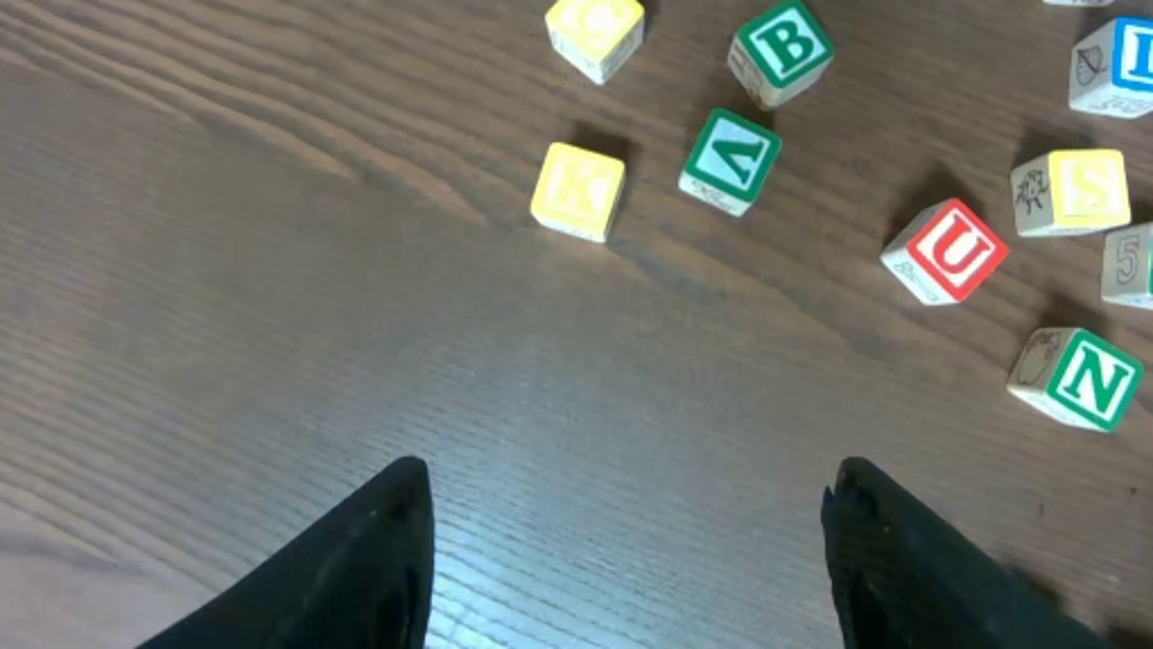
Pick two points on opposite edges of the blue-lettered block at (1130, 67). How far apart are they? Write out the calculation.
Real span ≈ 4.0 cm
Edge pixels: (1126, 118), (1134, 19)
Apparent span = √((1134 − 1126)² + (118 − 19)²) = 99 px
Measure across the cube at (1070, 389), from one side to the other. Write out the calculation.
Real span ≈ 3.4 cm
Edge pixels: (1056, 419), (1096, 338)
Apparent span = √((1096 − 1056)² + (419 − 338)²) = 90 px
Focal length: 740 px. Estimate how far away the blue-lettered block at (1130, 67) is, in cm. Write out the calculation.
Depth = focal length × real span ÷ apparent span = 740 × 4.0 ÷ 99 = 29.9 cm
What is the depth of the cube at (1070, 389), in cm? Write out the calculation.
Depth = focal length × real span ÷ apparent span = 740 × 3.4 ÷ 90 = 28.0 cm
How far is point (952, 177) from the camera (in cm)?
31.5
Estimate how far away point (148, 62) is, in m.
0.33
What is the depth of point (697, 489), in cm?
30.0
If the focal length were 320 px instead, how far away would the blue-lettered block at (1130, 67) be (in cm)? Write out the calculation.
Depth = focal length × real span ÷ apparent span = 320 × 4.0 ÷ 99 = 12.9 cm
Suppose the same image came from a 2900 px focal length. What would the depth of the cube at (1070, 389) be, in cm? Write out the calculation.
Depth = focal length × real span ÷ apparent span = 2900 × 3.4 ÷ 90 = 109.6 cm
